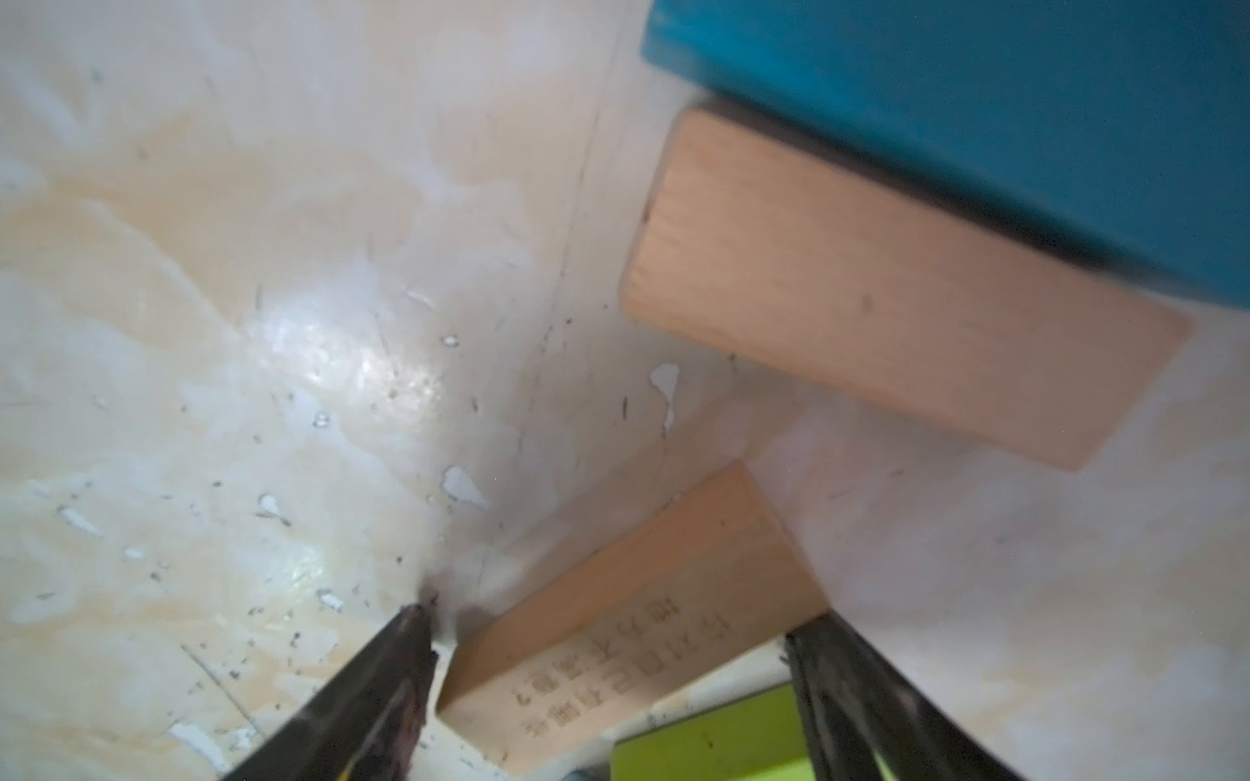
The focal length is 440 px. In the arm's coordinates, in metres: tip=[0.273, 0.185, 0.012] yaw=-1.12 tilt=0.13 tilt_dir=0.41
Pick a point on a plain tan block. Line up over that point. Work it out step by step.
Plain tan block: pixel (880, 291)
Where the gripper would land: (615, 629)
Gap right in the image ≈ 0.034 m
Gap up in the image ≈ 0.070 m
Image right, in the arm's axes = (cos(yaw), sin(yaw)) = (cos(-1.12), sin(-1.12)) = (0.436, -0.900)
Image up, in the arm's axes = (-sin(yaw), cos(yaw)) = (0.900, 0.436)
Move = gap right · image right + gap up · image up = 0.034 · (0.436, -0.900) + 0.070 · (0.900, 0.436) = (0.078, 0.000) m
Target = tip + move = (0.273, 0.185) + (0.078, 0.000) = (0.351, 0.185) m
Length of the move = √(0.078² + 0.000²) = 0.078 m
Already lined up (within 0.02 m)? 0.078 ≥ 0.02, so no
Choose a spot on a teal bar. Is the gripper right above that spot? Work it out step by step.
Teal bar: pixel (980, 123)
Where the gripper would land: (615, 629)
Gap right in the image ≈ 0.042 m
Gap up in the image ≈ 0.089 m
Image right, in the arm's axes = (cos(yaw), sin(yaw)) = (cos(-1.12), sin(-1.12)) = (0.436, -0.900)
Image up, in the arm's axes = (-sin(yaw), cos(yaw)) = (0.900, 0.436)
Move = gap right · image right + gap up · image up = 0.042 · (0.436, -0.900) + 0.089 · (0.900, 0.436) = (0.098, 0.001) m
Target = tip + move = (0.273, 0.185) + (0.098, 0.001) = (0.371, 0.186) m
Length of the move = √(0.098² + 0.001²) = 0.098 m
Lined up (within 0.02 m)? 0.098 ≥ 0.02, so no
